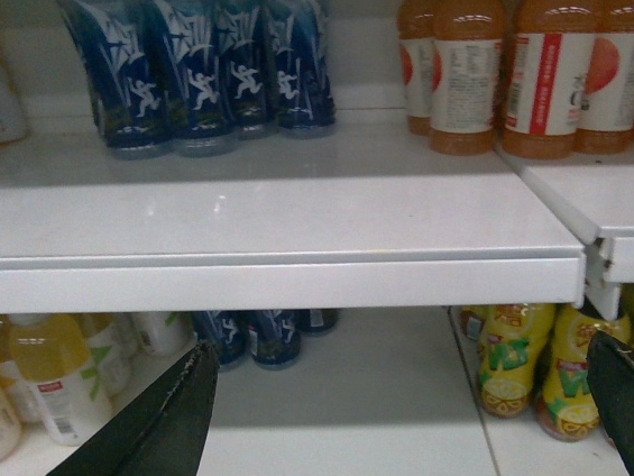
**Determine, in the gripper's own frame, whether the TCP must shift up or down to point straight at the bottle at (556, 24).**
up

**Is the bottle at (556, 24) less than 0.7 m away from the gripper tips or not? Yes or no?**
yes

